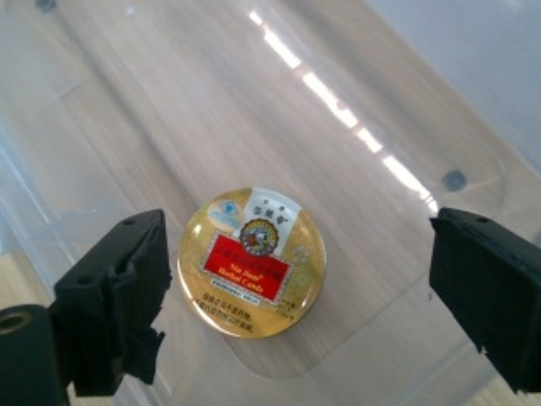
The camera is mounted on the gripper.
the small round tin grip opening ... 69 millimeters
the small round tin distance to camera ... 171 millimeters
